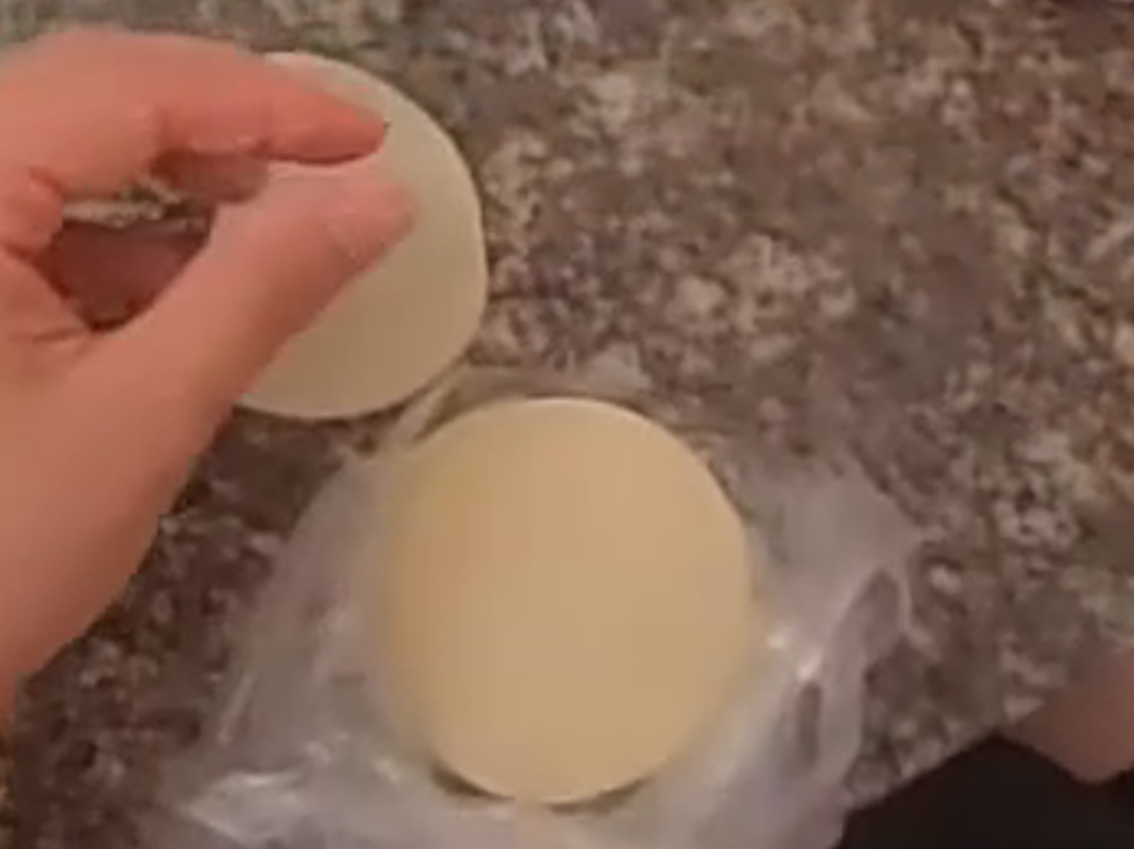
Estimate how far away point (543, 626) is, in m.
0.408
